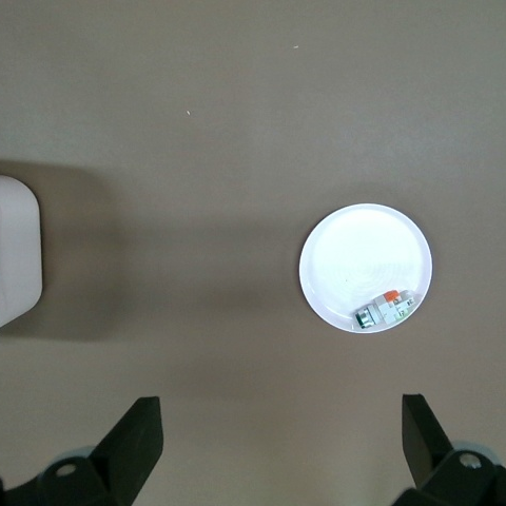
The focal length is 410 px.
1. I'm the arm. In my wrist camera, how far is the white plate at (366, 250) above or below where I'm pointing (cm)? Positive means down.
-1.8
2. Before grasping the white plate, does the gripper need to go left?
nope
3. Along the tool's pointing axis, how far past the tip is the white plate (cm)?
41.7
